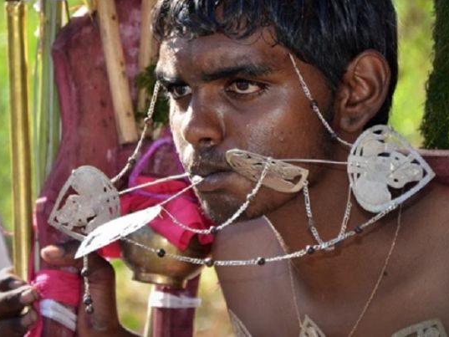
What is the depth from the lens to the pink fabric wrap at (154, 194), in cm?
251.4
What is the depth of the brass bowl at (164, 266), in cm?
252.5
